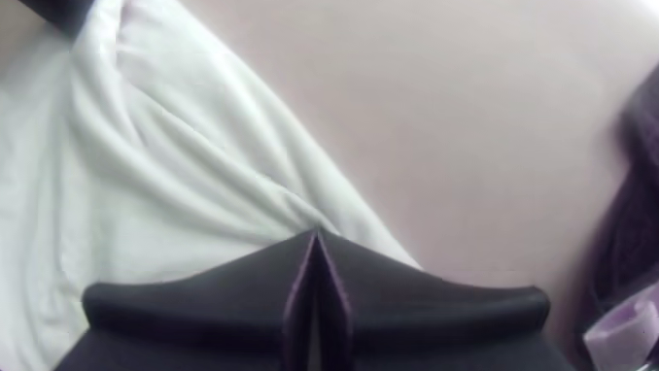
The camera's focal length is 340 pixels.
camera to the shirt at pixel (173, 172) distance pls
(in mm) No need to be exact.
118 mm.
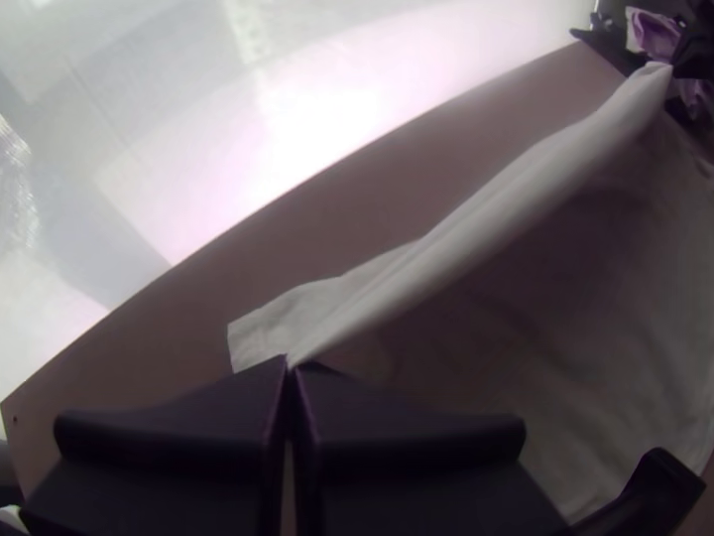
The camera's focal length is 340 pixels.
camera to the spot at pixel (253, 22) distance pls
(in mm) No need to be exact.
240 mm.
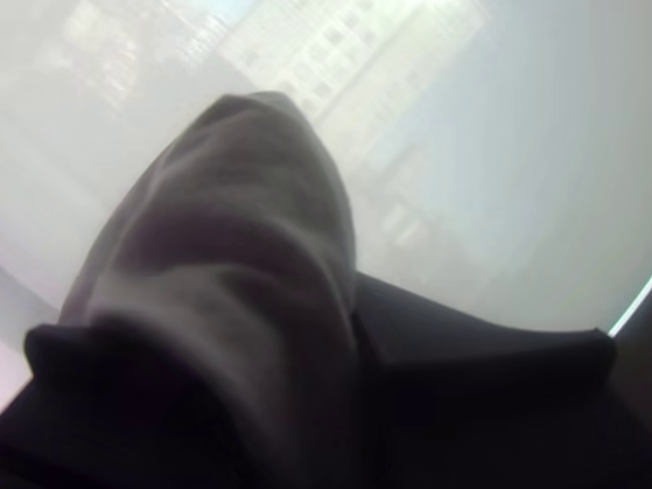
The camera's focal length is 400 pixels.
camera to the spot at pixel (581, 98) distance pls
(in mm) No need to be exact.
327 mm.
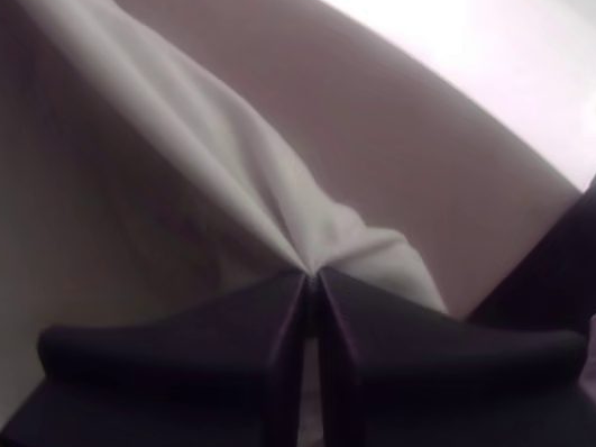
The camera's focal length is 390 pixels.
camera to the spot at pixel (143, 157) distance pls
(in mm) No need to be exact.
187 mm.
